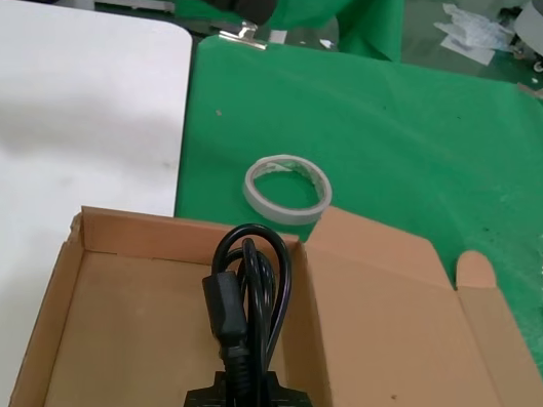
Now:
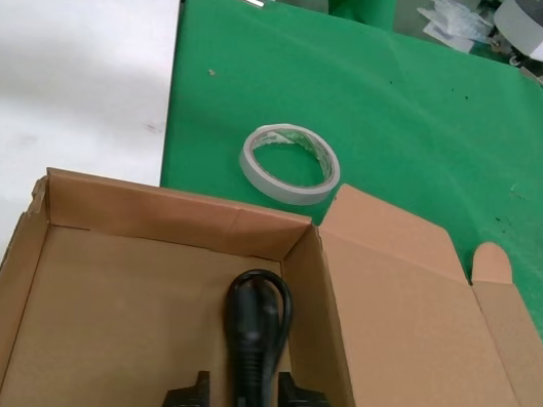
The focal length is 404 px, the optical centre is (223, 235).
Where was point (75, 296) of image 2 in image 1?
[105, 307]
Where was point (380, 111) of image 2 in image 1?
[373, 136]
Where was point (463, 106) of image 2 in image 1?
[455, 125]
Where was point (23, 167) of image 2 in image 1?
[62, 205]
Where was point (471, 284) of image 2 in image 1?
[456, 289]
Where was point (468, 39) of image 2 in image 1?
[489, 49]
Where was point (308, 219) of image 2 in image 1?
[296, 238]
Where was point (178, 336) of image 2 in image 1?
[188, 338]
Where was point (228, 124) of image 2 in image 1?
[233, 158]
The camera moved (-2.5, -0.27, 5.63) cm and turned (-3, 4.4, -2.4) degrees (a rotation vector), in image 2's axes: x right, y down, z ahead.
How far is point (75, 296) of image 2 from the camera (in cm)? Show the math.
Match in image 1: (105, 307)
Lens distortion: small
Without the rotation = (105, 307) rotated by (3, -4.4, 2.4) degrees = (69, 281)
Disparity in y = 281 - 296 = -15 px
Pixels from centre = 281 - 235 = 46 px
Depth = (focal length * move down - pixels from centre * move ahead) / disparity = (404 * (-0.27) - 46 * 5.63) / (-15) = (-109.08 - 258.98) / (-15) = -368.06 / (-15) = 24.5 cm
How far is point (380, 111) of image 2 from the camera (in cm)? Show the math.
Match in image 1: (373, 136)
Lens distortion: small
Without the rotation = (373, 136) rotated by (3, -4.4, 2.4) degrees = (345, 122)
Disparity in x = 345 - 380 = -35 px
Pixels from centre = 345 - 223 = 122 px
Depth = (focal length * move right - pixels from centre * move ahead) / disparity = (404 * (-2.5) - 122 * 5.63) / (-35) = (-1010 - 686.86) / (-35) = -1696.86 / (-35) = 48.5 cm
